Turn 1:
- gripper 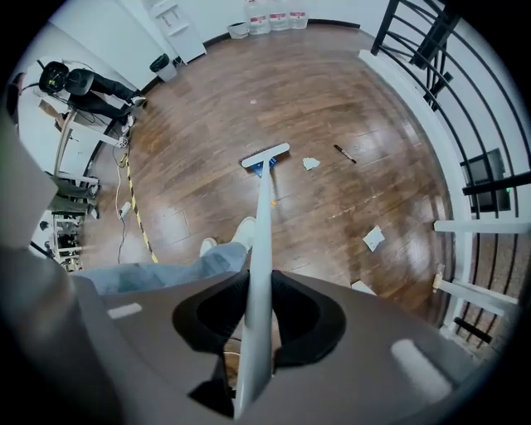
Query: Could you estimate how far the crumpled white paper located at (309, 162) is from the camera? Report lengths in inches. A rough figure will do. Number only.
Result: 22
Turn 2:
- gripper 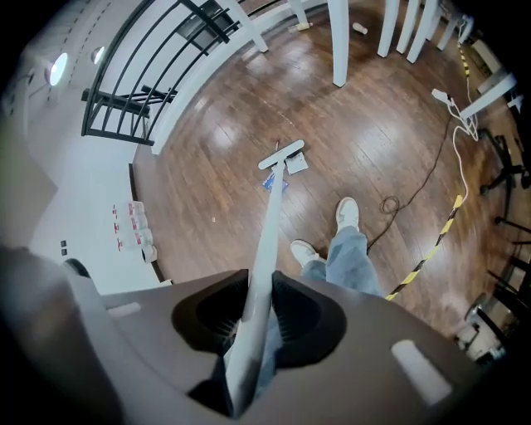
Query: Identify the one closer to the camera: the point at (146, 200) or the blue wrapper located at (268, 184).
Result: blue wrapper located at (268, 184)
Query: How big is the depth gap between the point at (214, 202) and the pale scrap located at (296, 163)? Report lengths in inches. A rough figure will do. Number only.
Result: 10
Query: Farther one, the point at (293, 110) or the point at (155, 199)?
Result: point at (155, 199)
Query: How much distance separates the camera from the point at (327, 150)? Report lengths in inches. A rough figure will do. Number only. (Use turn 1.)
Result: 22
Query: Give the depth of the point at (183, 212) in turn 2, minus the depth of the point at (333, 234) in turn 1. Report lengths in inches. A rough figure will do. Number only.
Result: 20
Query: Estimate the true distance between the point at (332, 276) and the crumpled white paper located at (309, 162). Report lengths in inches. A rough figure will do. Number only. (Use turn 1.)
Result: 22
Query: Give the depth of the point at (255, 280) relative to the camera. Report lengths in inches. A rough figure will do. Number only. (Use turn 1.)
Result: 4
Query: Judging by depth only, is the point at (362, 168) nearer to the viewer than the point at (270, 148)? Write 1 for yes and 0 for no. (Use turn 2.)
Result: 1
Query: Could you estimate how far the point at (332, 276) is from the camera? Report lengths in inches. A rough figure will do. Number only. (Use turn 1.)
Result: 20
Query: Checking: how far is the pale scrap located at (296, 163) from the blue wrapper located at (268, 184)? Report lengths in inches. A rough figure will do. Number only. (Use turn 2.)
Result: 7
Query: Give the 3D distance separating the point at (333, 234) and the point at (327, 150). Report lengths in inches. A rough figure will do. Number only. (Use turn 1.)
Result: 16
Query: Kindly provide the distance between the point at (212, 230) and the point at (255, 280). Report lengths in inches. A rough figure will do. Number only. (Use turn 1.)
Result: 23
